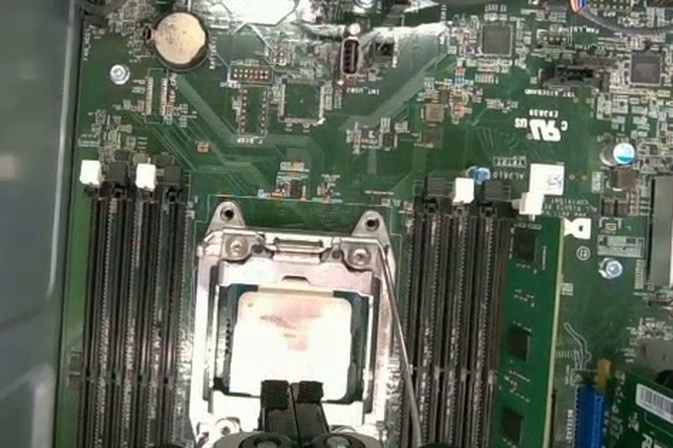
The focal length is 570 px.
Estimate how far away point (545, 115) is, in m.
0.217
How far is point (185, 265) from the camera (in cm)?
21.9
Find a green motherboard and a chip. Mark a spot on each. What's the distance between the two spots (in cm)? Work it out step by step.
Green motherboard: pixel (300, 105), depth ≈ 22.0 cm
Chip: pixel (645, 63), depth ≈ 21.5 cm
Gap across the image ≈ 13.3 cm
Depth gap = 22.0 - 21.5 = 0.5 cm
Distance = √(gap across the image² + depth gap²) = √(13.3² + 0.5²) = 13.3 cm
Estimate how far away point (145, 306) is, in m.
0.219
